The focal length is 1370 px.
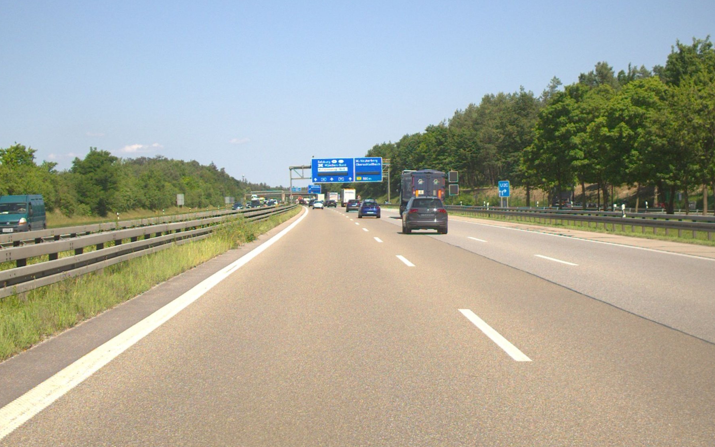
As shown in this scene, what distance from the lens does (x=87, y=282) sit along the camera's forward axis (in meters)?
17.5

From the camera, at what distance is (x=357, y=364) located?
1242cm

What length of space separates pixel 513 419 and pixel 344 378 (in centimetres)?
234

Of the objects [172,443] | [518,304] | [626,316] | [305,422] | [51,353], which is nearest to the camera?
[172,443]

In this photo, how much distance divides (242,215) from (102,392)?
38900 mm

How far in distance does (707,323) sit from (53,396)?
8874mm

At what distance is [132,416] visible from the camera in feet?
30.7

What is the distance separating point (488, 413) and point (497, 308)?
891 centimetres

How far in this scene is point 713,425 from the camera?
9144 millimetres

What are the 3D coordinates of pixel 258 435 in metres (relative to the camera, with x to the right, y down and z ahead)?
(-0.62, 1.32, 8.63)

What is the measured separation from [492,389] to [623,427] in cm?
187

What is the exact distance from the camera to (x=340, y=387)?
10.9 m

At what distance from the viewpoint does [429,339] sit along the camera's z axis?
14471mm

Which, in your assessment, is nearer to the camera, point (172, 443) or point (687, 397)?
point (172, 443)

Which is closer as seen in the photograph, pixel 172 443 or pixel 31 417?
pixel 172 443

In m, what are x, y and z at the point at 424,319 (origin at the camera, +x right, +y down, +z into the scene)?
(0.82, 1.17, 16.88)

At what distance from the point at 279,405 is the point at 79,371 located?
2.55 metres

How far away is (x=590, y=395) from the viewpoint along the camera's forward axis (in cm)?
1041

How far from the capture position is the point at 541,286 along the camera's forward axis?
23211 millimetres

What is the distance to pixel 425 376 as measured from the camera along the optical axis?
456 inches

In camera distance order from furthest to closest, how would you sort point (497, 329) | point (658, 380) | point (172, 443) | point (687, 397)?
point (497, 329) > point (658, 380) > point (687, 397) > point (172, 443)

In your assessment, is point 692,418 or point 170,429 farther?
point 692,418

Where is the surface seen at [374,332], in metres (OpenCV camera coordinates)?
(0.19, 1.19, 15.07)
